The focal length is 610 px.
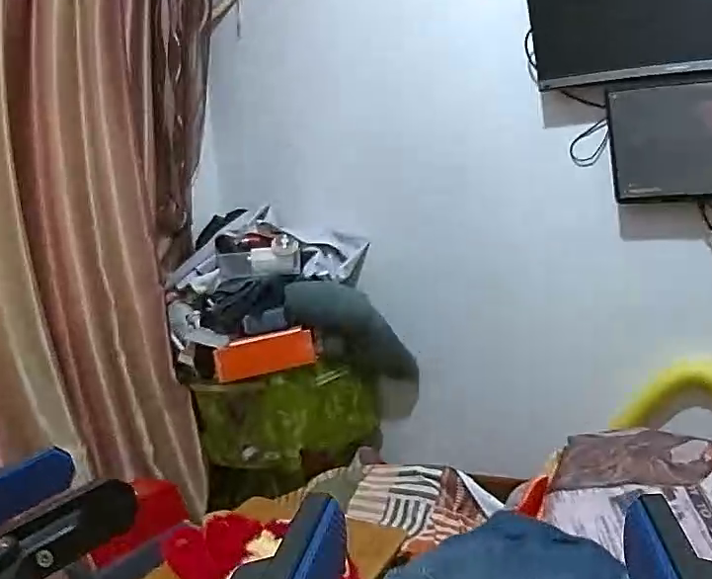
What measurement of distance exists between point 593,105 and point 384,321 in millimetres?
797

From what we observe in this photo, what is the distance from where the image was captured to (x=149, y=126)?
6.128 ft

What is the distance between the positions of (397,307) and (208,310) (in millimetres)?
548

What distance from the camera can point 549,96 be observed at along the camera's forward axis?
1415 mm

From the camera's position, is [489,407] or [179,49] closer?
[489,407]

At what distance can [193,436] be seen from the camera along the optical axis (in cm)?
172.6

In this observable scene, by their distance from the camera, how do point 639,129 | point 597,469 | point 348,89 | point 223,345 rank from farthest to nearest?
point 348,89 → point 223,345 → point 639,129 → point 597,469

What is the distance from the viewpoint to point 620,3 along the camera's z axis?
3.958 ft

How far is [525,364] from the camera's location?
1579 millimetres

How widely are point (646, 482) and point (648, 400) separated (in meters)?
0.774

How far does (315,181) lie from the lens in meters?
1.904

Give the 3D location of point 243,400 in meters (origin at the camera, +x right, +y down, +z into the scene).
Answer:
(-0.304, 0.285, 1.588)

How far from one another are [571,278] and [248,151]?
1.180 m

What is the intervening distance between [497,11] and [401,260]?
750mm

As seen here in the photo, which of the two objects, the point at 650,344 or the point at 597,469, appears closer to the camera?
the point at 597,469

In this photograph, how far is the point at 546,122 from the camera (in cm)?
143.1

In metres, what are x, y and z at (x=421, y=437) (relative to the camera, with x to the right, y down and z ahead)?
(0.195, 0.451, 1.831)

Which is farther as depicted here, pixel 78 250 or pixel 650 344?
pixel 78 250

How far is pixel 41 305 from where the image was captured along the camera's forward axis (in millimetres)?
1527

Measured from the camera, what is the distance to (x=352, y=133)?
1.794m

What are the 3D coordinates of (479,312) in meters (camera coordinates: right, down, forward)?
(0.334, 0.062, 1.636)

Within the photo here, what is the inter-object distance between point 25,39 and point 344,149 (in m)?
1.071

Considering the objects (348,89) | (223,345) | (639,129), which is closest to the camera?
(639,129)
